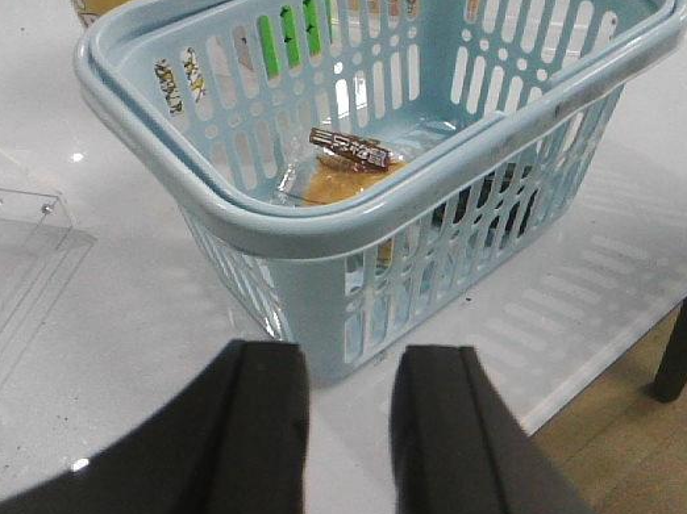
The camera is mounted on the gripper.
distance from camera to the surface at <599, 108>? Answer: 39 cm
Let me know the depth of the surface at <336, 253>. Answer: 27 cm
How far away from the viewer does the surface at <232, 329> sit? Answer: 45 cm
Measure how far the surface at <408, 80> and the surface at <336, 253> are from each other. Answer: 32 cm
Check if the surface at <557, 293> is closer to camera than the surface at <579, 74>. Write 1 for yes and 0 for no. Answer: 0
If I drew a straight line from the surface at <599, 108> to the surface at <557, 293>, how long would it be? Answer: 14 cm
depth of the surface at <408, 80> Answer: 54 cm
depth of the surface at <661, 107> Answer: 59 cm
